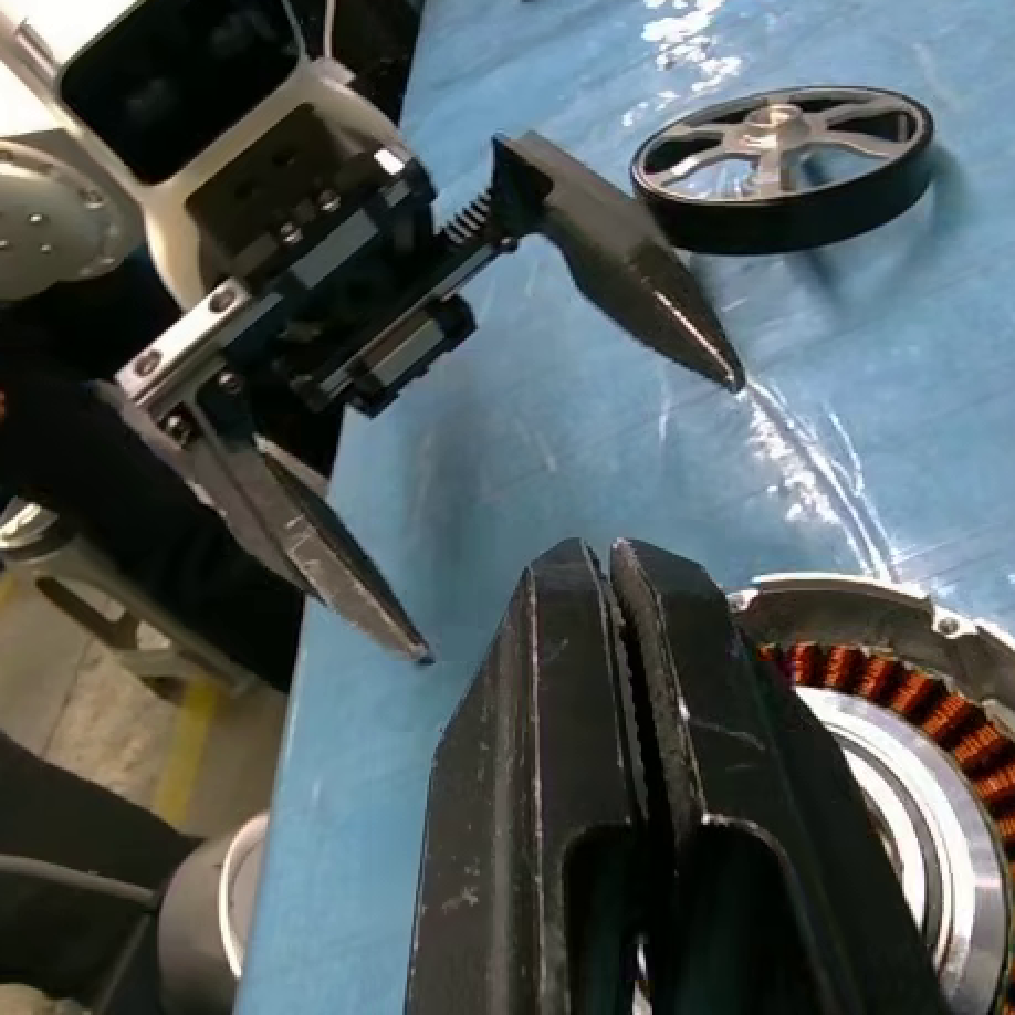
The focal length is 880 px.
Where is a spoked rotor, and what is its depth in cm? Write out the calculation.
Location: (786, 164)
Opposite edges: (634, 188), (924, 155)
Apparent span = √((924 - 634)² + (188 - 155)²) = 292 px
Real span ≈ 7.7 cm
Distance = focal length × real span / apparent span = 880 × 7.7 / 292 = 23.2 cm
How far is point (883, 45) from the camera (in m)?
0.297
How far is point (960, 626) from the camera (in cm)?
12.8
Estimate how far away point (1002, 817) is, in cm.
11.6
